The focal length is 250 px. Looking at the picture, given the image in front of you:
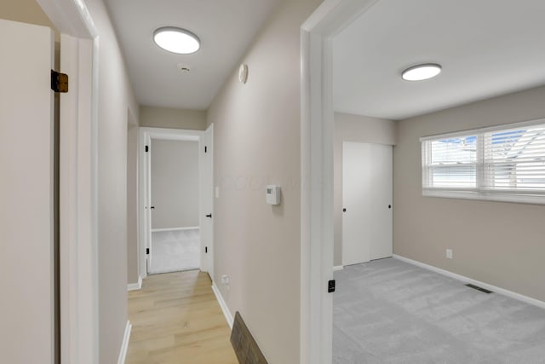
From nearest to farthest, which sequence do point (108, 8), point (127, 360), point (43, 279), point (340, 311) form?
1. point (43, 279)
2. point (108, 8)
3. point (127, 360)
4. point (340, 311)

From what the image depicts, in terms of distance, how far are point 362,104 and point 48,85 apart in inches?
137

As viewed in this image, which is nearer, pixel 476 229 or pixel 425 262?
pixel 476 229

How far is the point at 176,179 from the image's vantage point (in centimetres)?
704

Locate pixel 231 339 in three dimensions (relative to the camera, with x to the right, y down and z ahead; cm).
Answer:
(-36, 138, 219)

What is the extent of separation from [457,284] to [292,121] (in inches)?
145

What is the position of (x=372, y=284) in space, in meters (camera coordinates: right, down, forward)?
(1.38, 1.41, 3.44)

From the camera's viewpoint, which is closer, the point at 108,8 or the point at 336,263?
the point at 108,8

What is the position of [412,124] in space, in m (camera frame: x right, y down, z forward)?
(2.42, -1.00, 4.31)

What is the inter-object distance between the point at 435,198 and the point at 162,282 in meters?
4.30

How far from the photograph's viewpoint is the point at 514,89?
2.96 meters

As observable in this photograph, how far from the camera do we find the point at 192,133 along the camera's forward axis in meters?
3.81

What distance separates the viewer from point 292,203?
4.38 ft

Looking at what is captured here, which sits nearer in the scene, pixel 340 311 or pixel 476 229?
pixel 340 311

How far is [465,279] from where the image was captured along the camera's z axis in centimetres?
354

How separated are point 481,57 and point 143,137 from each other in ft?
12.9

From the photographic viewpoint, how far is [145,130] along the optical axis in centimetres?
352

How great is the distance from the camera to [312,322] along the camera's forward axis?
1.14 m

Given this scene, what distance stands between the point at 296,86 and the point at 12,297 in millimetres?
1510

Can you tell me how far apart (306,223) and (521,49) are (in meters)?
2.44

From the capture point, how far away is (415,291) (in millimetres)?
3230

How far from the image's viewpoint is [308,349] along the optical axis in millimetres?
1141

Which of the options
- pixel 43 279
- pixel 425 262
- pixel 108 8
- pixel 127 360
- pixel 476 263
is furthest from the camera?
pixel 425 262
